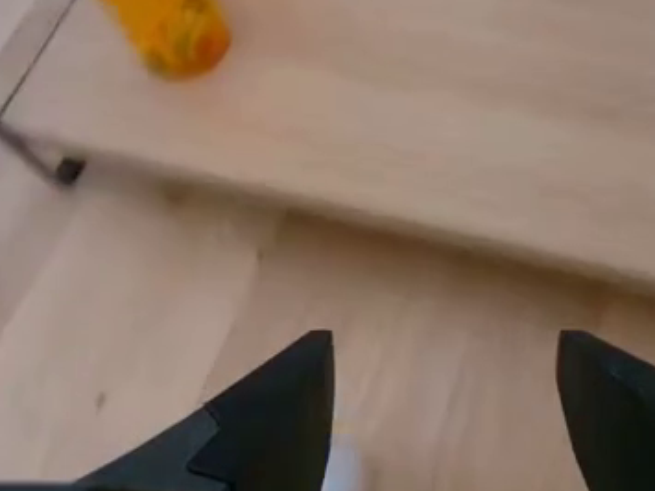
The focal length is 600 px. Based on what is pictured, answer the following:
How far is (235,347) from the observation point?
0.250m

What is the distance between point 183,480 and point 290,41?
222mm

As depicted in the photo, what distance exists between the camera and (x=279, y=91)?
242mm

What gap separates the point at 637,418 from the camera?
7.2cm

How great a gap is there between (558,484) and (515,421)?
0.026m

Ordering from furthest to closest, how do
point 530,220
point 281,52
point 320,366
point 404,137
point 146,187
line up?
point 146,187, point 281,52, point 404,137, point 530,220, point 320,366

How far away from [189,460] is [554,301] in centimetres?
20.2

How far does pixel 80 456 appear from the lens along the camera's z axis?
242 millimetres

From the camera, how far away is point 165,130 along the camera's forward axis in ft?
0.798

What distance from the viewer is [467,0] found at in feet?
0.808

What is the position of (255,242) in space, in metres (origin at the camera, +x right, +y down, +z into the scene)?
(-0.031, -0.001, 0.268)

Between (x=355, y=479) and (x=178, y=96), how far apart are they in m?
0.165

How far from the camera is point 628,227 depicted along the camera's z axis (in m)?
0.194

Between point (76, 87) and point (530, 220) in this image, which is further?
point (76, 87)

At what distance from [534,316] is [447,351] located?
0.038 meters

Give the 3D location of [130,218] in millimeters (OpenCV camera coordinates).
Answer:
(-89, -12, 283)

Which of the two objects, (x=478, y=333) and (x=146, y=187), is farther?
(x=146, y=187)

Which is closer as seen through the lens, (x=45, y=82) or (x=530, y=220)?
(x=530, y=220)

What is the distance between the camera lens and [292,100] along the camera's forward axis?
0.239 metres

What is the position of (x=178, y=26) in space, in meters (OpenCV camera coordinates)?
(-0.055, -0.082, 0.231)

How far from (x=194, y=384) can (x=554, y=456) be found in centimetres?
14.3

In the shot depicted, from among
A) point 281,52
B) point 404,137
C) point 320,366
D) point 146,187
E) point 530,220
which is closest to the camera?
point 320,366

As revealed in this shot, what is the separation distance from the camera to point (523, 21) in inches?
9.35
